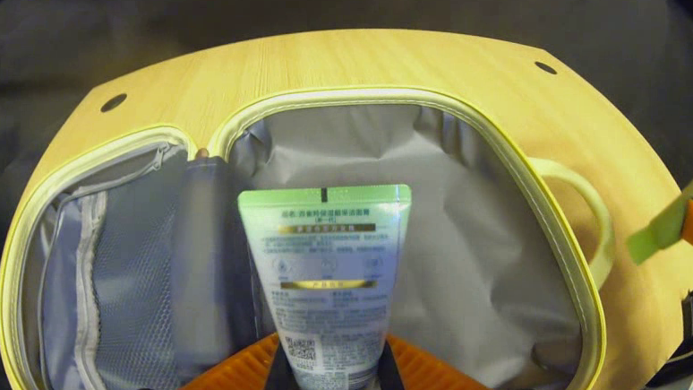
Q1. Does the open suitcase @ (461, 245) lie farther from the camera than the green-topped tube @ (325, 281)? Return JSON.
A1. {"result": true}

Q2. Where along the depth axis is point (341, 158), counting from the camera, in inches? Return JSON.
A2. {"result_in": 10.3}

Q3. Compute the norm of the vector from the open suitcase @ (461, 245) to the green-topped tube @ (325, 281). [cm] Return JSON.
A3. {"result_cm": 16.1}

